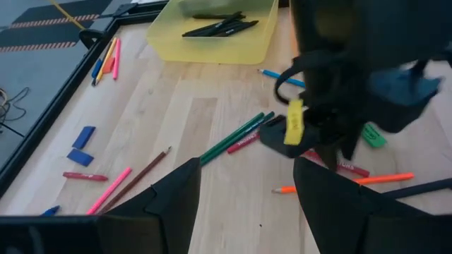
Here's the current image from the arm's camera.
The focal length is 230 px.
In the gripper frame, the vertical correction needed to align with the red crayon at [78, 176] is 15 centimeters down.
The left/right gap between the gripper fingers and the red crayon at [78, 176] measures 26 centimeters to the left.
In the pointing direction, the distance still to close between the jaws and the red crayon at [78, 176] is 23 centimeters.
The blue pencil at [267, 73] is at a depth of 43 centimeters.
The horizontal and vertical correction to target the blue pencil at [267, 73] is 6 centimeters to the right and 1 centimeter up.
